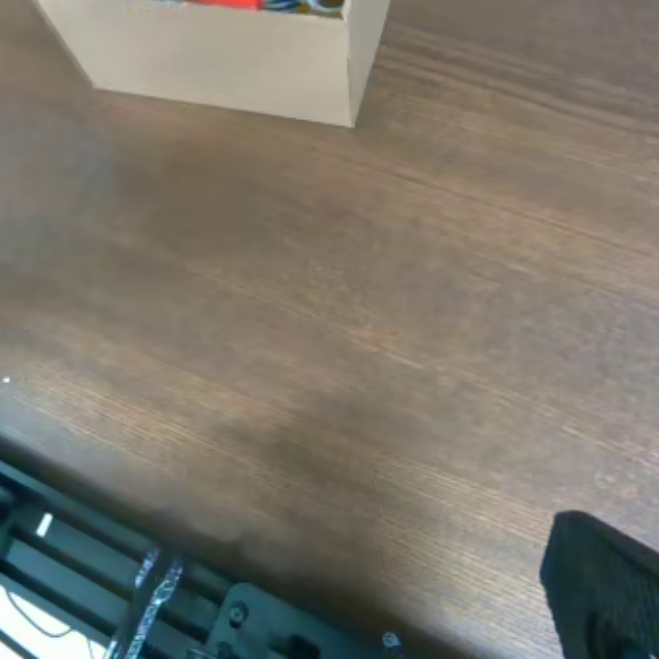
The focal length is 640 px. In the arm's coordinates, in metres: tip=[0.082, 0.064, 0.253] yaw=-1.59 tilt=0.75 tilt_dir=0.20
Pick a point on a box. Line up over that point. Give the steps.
Box: at (242, 59)
Spot straight below the gripper: (340, 509)
Offset right in the image ≈ -0.044 m
Offset up in the image ≈ 0.247 m
Image right, in the arm's axes = (cos(yaw), sin(yaw)) = (cos(-1.59), sin(-1.59)) = (-0.019, -1.000)
Image up, in the arm's axes = (-sin(yaw), cos(yaw)) = (1.000, -0.019)
Move = offset right · image right + offset up · image up = -0.044 · (-0.019, -1.000) + 0.247 · (1.000, -0.019) = (0.248, 0.039) m
New position = tip + move = (0.082, 0.064) + (0.248, 0.039) = (0.330, 0.103) m
Distance to move = √(0.248² + 0.039²) = 0.251 m
Lined up before moving (within 0.02 m)? 0.251 ≥ 0.02, so no
